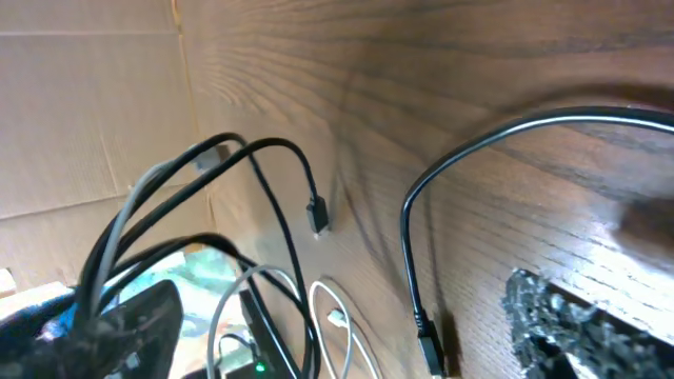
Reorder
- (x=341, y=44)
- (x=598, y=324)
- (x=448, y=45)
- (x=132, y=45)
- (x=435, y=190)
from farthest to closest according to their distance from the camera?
(x=132, y=45), (x=341, y=44), (x=435, y=190), (x=448, y=45), (x=598, y=324)

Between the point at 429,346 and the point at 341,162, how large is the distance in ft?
0.40

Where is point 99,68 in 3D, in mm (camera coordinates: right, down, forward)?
(-530, -269, 766)

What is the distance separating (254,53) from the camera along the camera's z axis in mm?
351

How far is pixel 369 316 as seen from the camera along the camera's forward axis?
24.2 cm

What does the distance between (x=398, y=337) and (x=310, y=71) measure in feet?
0.62

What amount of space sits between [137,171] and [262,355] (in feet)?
1.94

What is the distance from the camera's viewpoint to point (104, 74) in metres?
0.77

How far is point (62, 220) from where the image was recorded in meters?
0.82

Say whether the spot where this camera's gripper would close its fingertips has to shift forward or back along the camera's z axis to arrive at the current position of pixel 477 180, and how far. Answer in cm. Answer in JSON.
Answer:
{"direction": "forward", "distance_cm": 3.9}

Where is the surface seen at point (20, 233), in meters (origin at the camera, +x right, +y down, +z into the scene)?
(-0.730, 0.106, 0.789)

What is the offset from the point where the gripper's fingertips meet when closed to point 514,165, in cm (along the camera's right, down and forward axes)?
(6.3, -4.3, 2.4)

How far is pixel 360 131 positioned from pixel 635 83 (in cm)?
13.2

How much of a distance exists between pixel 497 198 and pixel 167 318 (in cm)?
11.6

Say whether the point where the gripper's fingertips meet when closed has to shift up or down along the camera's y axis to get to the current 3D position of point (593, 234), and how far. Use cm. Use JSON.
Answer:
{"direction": "up", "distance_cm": 2.1}

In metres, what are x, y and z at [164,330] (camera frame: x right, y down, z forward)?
(-0.045, 0.038, 0.090)

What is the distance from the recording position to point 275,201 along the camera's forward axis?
1.267 feet

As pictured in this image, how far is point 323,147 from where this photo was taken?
251mm

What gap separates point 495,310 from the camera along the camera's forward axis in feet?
0.46

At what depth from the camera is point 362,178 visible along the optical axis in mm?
211

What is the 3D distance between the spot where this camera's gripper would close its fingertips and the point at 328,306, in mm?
226

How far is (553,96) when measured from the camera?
0.336 ft

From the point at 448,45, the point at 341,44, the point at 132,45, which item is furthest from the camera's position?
the point at 132,45

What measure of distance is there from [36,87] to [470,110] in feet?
3.05

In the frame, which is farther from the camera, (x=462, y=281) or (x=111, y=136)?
(x=111, y=136)

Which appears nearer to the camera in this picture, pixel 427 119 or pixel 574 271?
pixel 574 271

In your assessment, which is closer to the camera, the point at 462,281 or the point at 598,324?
the point at 598,324
